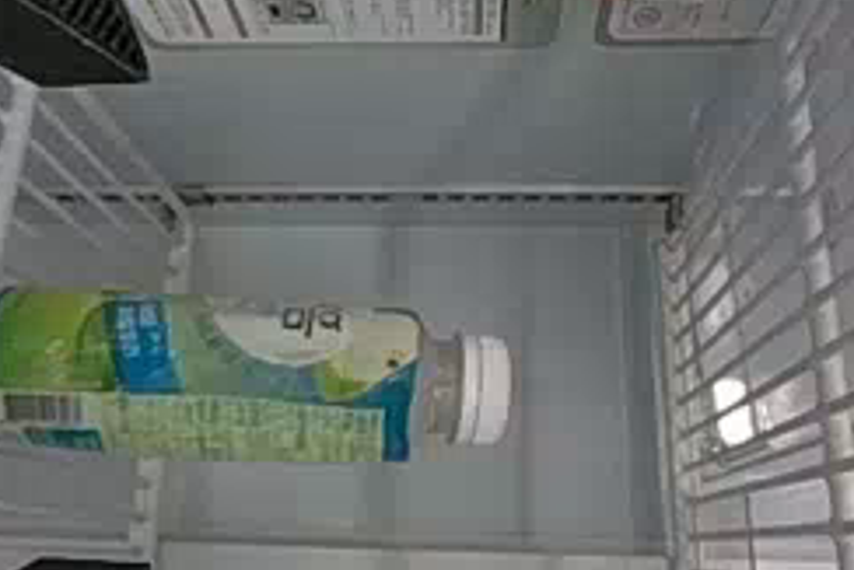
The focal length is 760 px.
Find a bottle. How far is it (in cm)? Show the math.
Pixel: (197, 379)
Endpoints: (236, 458), (243, 301)
Apparent size = √((243 - 236)² + (458 - 301)²) = 157 px
Real size ≈ 5.4 cm
Distance = focal length × real size / apparent size = 760 × 5.4 / 157 = 26.1 cm
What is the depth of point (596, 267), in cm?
43.9
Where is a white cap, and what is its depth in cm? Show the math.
Pixel: (488, 354)
Endpoints: (482, 440), (490, 336)
Apparent size = √((490 - 482)² + (440 - 336)²) = 104 px
Real size ≈ 3.7 cm
Distance = focal length × real size / apparent size = 760 × 3.7 / 104 = 27.0 cm
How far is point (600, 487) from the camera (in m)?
0.407
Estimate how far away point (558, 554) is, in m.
0.387
